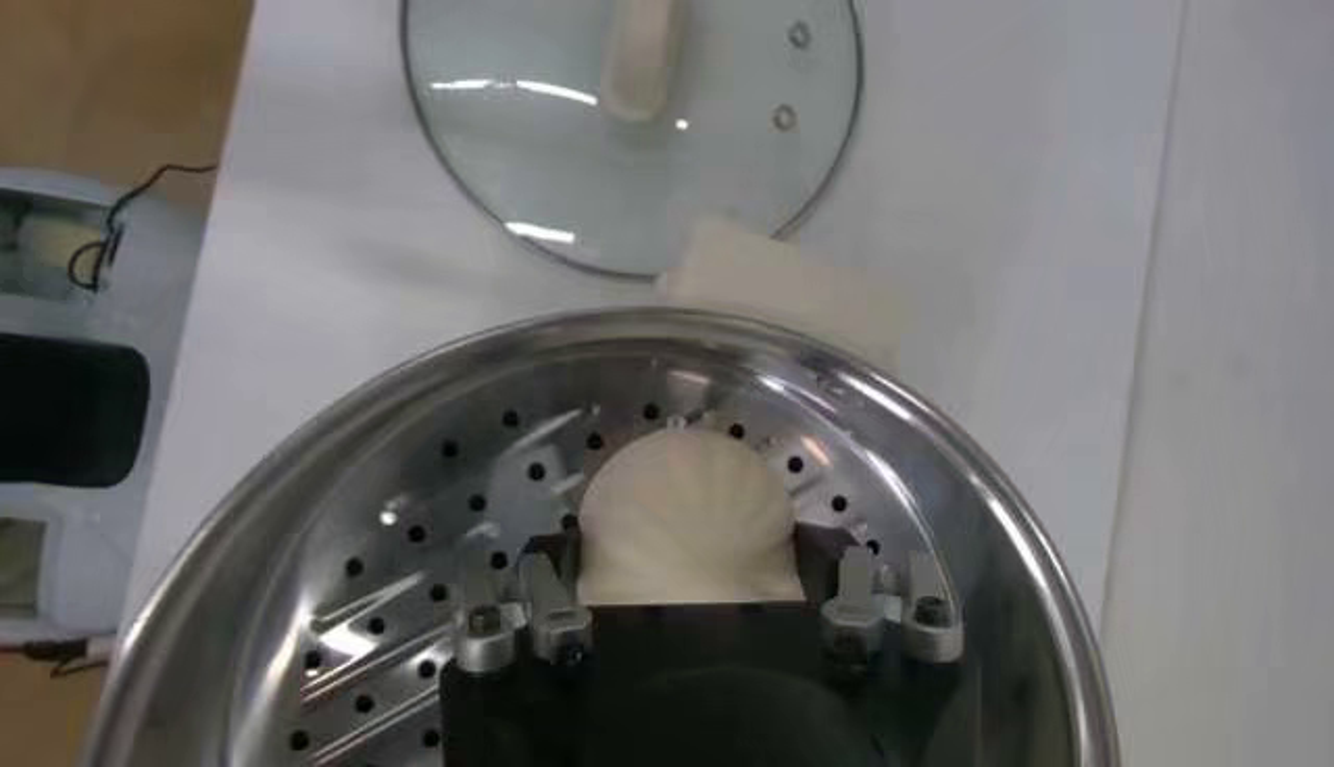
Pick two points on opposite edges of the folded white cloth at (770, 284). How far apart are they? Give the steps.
Actual size ≈ 8.0 cm
Edge pixels: (682, 257), (905, 325)
Size in pixels = √((905 − 682)² + (325 − 257)²) = 233 px
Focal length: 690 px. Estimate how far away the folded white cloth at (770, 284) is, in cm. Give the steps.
Depth = focal length × actual size / size in pixels = 690 × 8.0 / 233 = 23.7 cm
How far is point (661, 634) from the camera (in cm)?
15.8
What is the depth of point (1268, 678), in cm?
46.4
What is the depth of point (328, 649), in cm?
24.7
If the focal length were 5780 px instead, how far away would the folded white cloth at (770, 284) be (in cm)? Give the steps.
Depth = focal length × actual size / size in pixels = 5780 × 8.0 / 233 = 198.5 cm
